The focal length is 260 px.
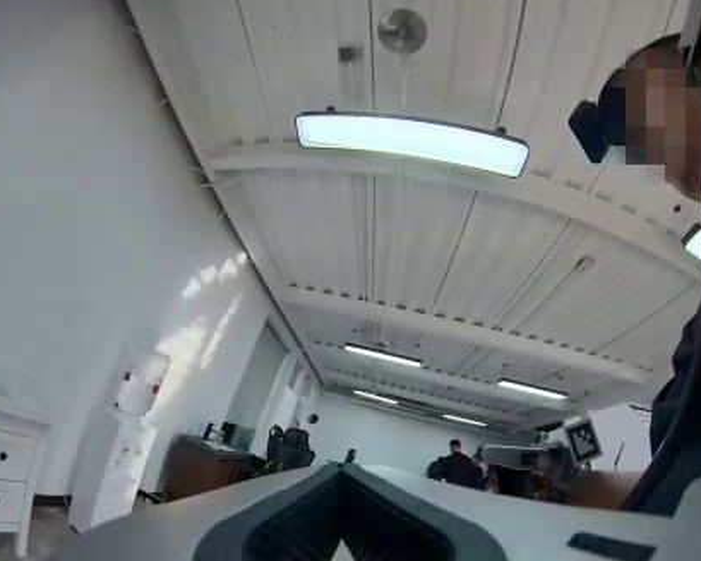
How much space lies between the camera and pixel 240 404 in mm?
3263

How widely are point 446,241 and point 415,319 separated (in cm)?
124.3

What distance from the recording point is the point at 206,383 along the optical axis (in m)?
2.40

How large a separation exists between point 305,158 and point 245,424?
3.75 m

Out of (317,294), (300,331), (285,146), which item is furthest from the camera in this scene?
(300,331)

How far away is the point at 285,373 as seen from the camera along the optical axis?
172.57 inches

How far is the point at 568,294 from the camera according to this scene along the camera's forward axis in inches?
84.84

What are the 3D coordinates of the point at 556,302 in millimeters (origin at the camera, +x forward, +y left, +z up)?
(2298, -2098, -131)

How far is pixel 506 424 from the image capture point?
13.836ft

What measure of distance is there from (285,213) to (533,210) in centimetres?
209.1

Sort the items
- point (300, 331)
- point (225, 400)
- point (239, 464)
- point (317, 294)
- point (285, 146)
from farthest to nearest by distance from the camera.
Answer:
point (300, 331)
point (317, 294)
point (225, 400)
point (239, 464)
point (285, 146)

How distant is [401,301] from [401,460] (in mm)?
3012

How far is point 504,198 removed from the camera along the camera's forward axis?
1.74 meters

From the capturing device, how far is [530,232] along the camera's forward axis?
186.6 centimetres

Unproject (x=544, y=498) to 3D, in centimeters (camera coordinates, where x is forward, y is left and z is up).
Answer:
(26.9, -32.5, -32.7)

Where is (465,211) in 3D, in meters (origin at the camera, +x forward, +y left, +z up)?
(1.950, -0.871, 0.547)

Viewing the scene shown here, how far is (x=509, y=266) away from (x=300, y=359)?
3771mm

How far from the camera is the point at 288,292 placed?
352.1cm

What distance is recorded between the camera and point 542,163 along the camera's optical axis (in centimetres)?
146.7

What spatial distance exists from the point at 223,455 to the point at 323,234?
2309 mm

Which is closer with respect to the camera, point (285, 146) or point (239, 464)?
point (285, 146)

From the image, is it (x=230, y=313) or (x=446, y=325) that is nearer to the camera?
(x=230, y=313)

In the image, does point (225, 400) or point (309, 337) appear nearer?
point (225, 400)
